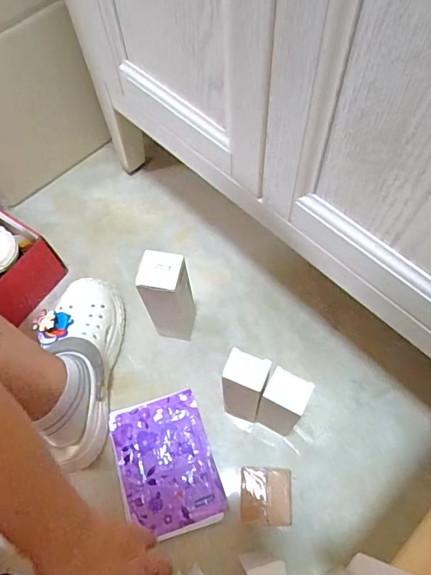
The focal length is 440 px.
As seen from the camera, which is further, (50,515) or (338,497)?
(338,497)

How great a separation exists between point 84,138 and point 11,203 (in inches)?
7.09

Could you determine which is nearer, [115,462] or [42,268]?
[115,462]

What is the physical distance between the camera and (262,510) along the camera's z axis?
0.43m

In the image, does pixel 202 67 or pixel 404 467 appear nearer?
pixel 202 67

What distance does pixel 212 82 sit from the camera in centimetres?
45.3

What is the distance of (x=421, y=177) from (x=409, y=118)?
0.05 metres

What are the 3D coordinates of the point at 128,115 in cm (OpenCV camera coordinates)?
(-12.8, -25.2, 64.4)

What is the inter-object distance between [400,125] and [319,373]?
15.96 inches

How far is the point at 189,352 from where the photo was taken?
0.66 metres

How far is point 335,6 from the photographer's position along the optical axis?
279 mm

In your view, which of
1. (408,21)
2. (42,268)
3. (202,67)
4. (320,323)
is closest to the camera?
(408,21)

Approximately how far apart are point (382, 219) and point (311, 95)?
12.2 centimetres

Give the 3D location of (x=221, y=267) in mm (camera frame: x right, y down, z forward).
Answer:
(9, -33, 719)

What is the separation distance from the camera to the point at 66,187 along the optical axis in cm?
79.3

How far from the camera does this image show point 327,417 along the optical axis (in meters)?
0.61

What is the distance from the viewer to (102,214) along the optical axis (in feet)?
2.54

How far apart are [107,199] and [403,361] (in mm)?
553

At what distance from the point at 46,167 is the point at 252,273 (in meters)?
0.41

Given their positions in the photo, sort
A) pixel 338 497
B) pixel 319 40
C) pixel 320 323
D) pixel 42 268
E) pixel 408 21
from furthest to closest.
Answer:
pixel 42 268, pixel 320 323, pixel 338 497, pixel 319 40, pixel 408 21

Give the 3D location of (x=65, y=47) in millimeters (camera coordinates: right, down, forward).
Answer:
(-238, -379, 696)

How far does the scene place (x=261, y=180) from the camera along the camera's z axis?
484mm

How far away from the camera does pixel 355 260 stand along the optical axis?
0.47 metres
